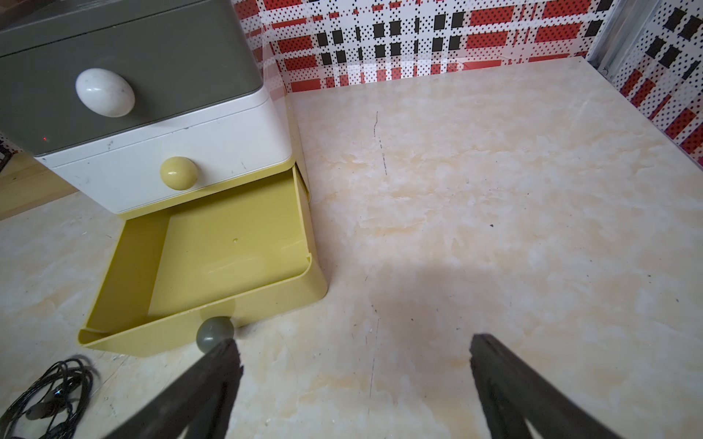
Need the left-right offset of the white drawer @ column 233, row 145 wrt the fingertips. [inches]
4.6in to the left.
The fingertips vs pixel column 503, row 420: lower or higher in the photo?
Higher.
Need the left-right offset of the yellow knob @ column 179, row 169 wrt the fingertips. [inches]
6.2in to the left.
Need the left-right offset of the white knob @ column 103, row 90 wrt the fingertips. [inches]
6.7in to the left.
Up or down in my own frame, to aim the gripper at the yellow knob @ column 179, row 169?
Up.
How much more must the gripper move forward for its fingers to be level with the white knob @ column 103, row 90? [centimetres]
Approx. 11.8cm.
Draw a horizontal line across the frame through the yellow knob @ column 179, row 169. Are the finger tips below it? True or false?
True.
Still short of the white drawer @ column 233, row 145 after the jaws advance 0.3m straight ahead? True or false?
False.
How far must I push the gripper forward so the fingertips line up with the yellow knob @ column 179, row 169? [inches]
Approx. 5.9in.
